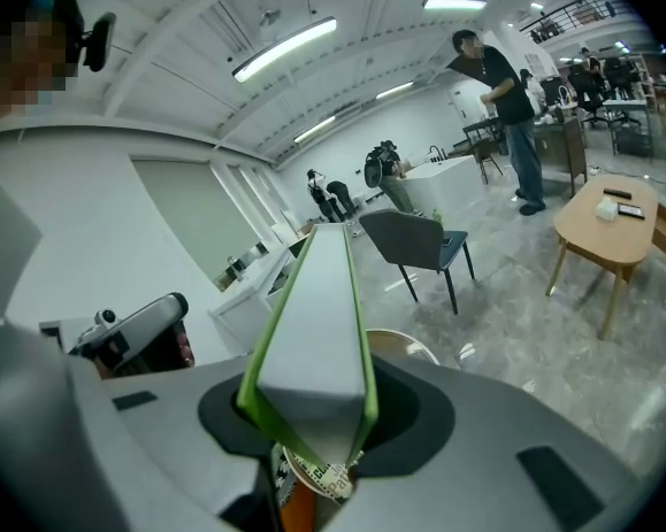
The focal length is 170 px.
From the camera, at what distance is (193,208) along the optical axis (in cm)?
165.3

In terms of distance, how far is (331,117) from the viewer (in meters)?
3.467

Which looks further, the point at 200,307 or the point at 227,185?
the point at 227,185

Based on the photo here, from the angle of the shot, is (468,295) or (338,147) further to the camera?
(338,147)

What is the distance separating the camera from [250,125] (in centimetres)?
250.5

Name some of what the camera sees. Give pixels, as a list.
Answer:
- book (315,322)

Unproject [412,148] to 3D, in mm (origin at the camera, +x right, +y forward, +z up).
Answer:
(2235, 4062, 3275)

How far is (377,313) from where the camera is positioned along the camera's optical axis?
140.9 cm

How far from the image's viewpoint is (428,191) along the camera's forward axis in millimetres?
1999

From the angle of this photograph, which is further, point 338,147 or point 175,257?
point 338,147

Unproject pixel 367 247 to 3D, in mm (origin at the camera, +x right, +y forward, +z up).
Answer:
(531, 2634, 284)

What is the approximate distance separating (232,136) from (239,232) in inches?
77.89

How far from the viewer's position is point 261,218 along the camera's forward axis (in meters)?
2.704

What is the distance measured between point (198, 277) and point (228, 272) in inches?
23.84

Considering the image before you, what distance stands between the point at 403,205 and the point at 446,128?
3.864m

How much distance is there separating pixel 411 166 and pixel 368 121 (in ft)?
5.619

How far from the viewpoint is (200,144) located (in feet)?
6.197

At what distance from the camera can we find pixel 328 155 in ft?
14.137
